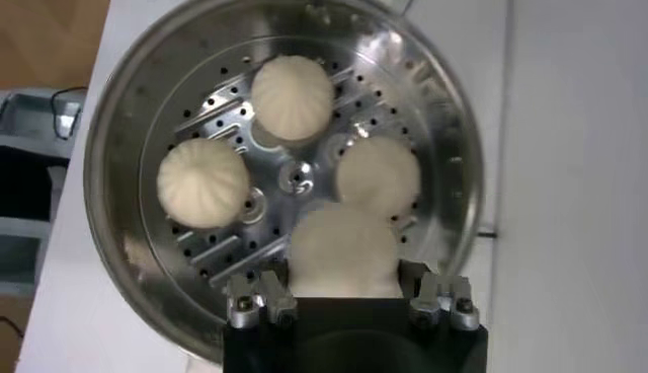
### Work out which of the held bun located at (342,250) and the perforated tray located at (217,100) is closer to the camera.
The held bun.

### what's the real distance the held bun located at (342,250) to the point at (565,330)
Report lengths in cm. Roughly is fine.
29 cm.

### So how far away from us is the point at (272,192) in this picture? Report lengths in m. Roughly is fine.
0.31 m.

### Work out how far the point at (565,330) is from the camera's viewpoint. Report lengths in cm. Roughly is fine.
35 cm.

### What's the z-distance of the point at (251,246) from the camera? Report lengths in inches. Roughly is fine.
12 in.

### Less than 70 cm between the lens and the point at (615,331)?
Yes.

